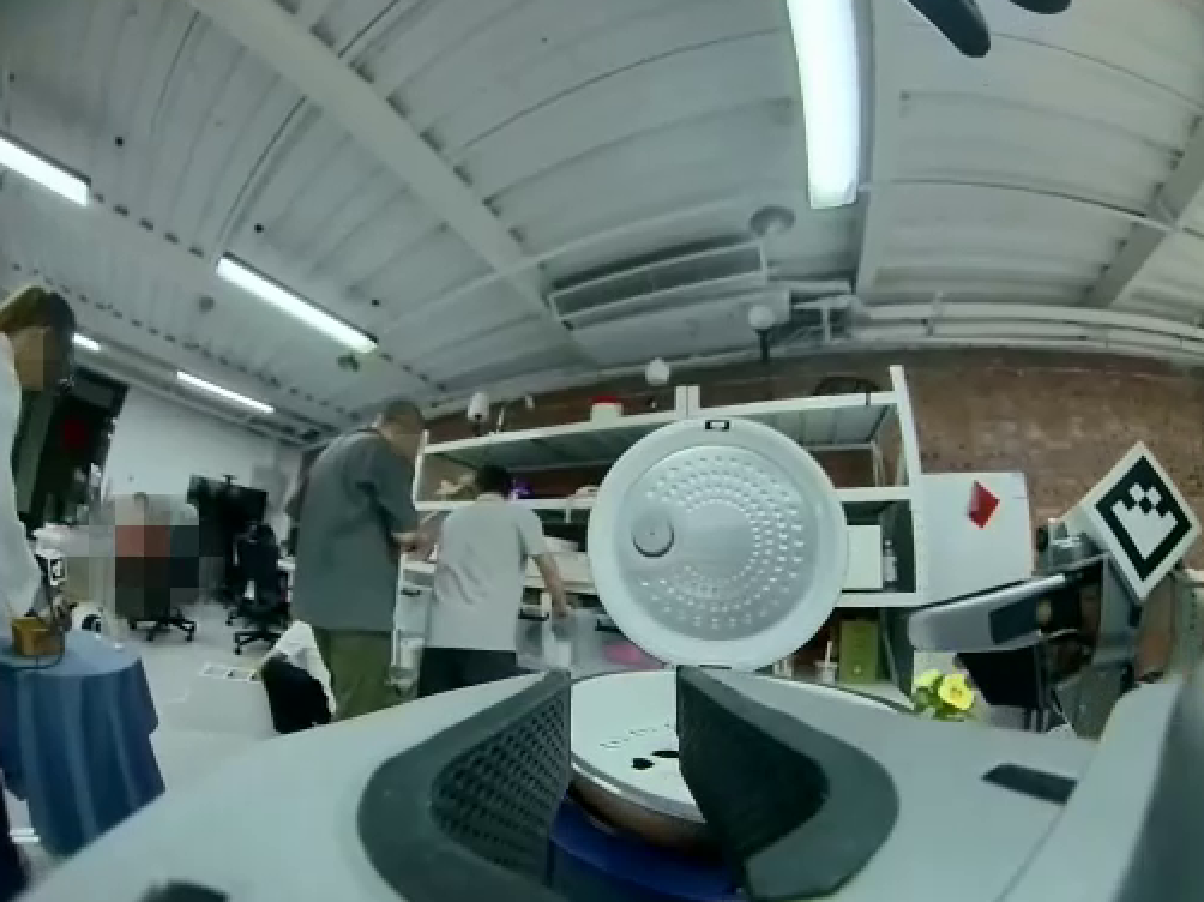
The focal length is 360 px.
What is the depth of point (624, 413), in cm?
216.3
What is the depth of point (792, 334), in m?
2.075
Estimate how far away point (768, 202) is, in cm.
145.3
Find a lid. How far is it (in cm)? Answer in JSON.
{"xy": [713, 545], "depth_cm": 36.3}
